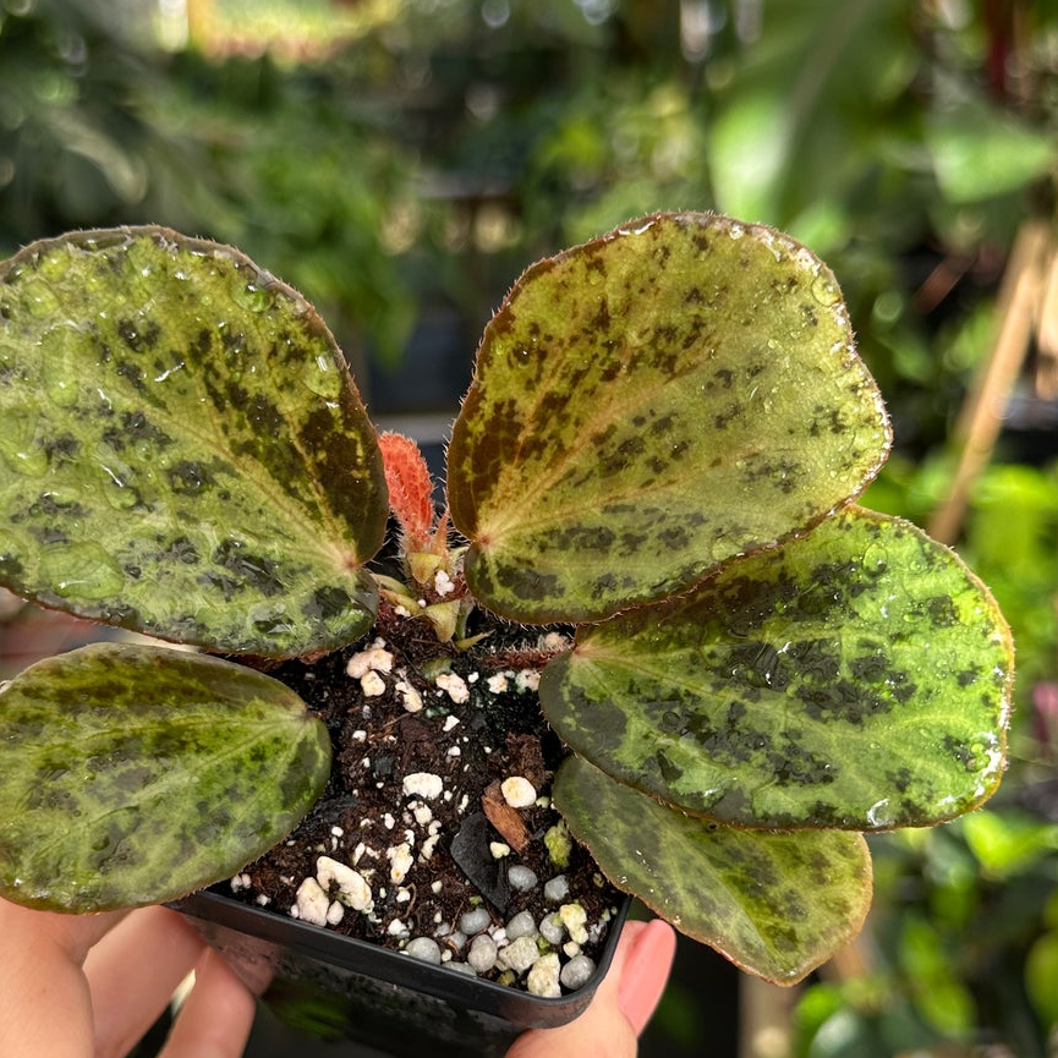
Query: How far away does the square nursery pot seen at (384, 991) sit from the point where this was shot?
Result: 24.6 centimetres.
